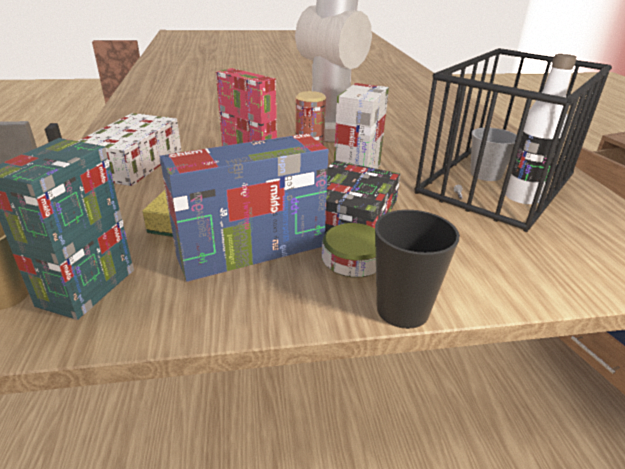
**Question:** Please estimate how far the spot at (440,243) lies from the box near (245,202).
A: 38 cm
B: 23 cm
**Answer:** B

**Question:** Verify: the box near (245,202) has smaller depth from the camera than the spot at (476,83).
A: Yes
B: No
**Answer:** A

**Question:** Guess how far the spot at (440,243) is from the lens.
A: 51 cm
B: 74 cm
C: 108 cm
**Answer:** A

**Question:** am i right that the spot at (134,193) is further from camera than the spot at (204,215)
A: No
B: Yes
**Answer:** B

**Question:** Please determine whether the spot at (381,174) is closer to the camera than the spot at (215,156).
A: No
B: Yes
**Answer:** A

